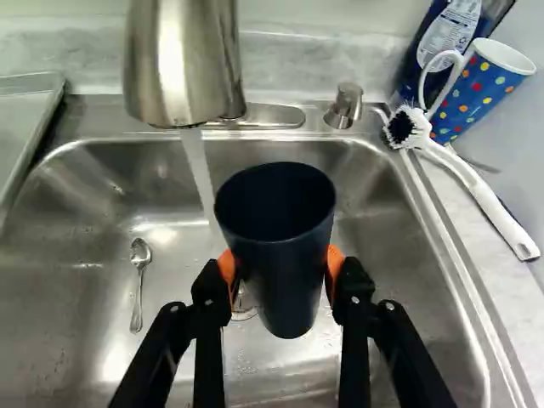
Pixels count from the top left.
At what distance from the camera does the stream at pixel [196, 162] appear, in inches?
Roughly 5.2in from the viewpoint.
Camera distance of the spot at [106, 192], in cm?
Roughly 35.3cm.
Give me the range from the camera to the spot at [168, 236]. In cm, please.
44.0cm or so.
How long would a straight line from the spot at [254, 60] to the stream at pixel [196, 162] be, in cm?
That's roughly 31.1cm.
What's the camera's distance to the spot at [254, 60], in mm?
About 345mm.
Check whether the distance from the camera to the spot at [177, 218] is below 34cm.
no
